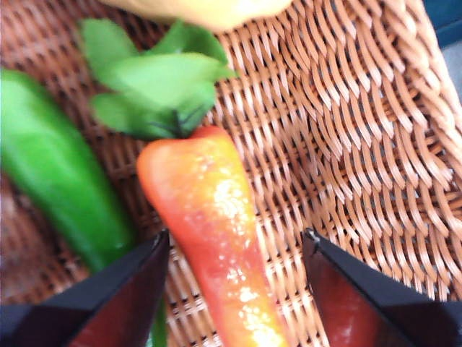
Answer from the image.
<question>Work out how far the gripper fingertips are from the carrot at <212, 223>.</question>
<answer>25 millimeters</answer>
